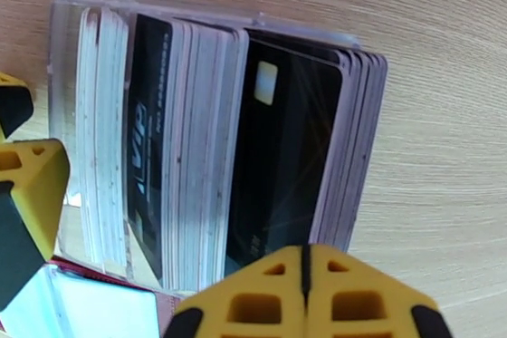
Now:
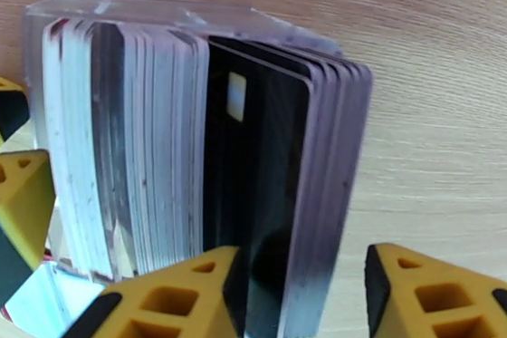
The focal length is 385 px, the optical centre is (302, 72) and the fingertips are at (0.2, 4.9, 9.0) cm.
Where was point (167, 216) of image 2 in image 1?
[197, 192]
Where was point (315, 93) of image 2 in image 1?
[349, 76]
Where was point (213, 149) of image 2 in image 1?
[244, 130]
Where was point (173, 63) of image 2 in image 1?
[216, 49]
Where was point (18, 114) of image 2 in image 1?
[21, 111]
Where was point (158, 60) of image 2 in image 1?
[203, 45]
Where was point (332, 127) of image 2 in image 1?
[356, 106]
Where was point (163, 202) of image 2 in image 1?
[195, 179]
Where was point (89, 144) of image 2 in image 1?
[117, 127]
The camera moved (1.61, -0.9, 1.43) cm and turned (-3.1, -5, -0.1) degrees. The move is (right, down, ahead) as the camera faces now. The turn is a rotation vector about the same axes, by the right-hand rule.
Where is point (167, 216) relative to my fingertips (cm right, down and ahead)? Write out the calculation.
In image 1: (197, 192)
Lens distortion: too large to triangulate
Depth by eye ~ 9.1 cm
Right of the camera ~ -3.6 cm
Down from the camera ~ 3.8 cm
Offset = (right, down, depth) - fingertips = (-3.6, 3.8, 9.1) - (0.2, 4.9, 9.0) = (-3.8, -1.1, 0.1) cm
Between the fingers? maybe
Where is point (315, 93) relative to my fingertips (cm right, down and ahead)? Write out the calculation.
In image 1: (349, 76)
Lens distortion: small
Corrected for the turn = (349, 76) rotated by (3.1, 5, 0.1) degrees = (384, 55)
Parallax in x = 384 - 315 = 69 px
Pixels from centre = 384 - 302 = 82 px
Depth = (focal length * move right - pixels from centre * move ahead) / parallax = (385 * 1.61 - 82 * 1.43) / 69 = (619.85 - 117.26) / 69 = 502.59 / 69 = 7.3 cm
Right of the camera = (x - centre x) * depth / focal length = (315 - 302) * 7.3 / 385 = 0.2 cm
Down from the camera = (y - centre y) * depth / focal length = (93 - 72) * 7.3 / 385 = 0.4 cm
Offset = (right, down, depth) - fingertips = (0.2, 0.4, 7.3) - (0.2, 4.9, 9.0) = (0.0, -4.5, -1.7) cm
Between the fingers? no
